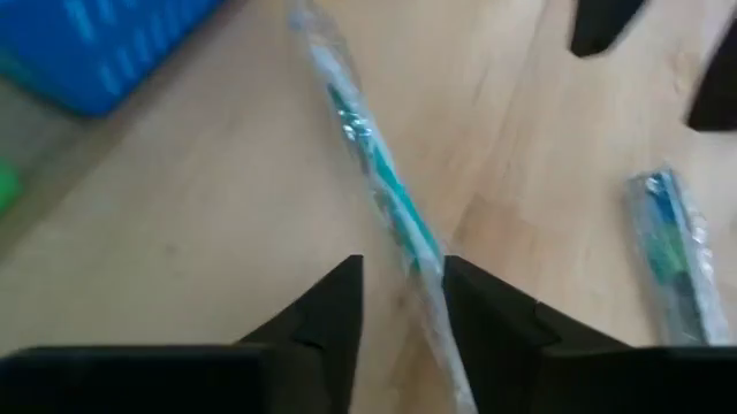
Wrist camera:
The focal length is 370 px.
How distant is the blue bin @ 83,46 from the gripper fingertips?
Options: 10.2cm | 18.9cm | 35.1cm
10.2cm
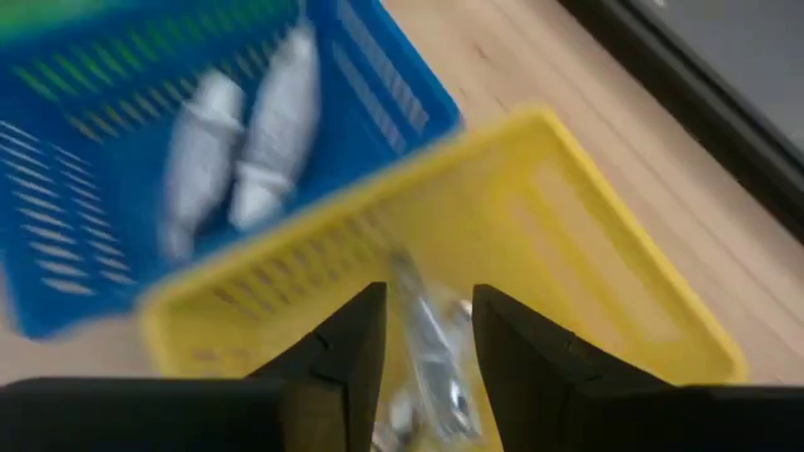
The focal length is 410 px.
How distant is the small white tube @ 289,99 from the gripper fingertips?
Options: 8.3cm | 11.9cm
11.9cm
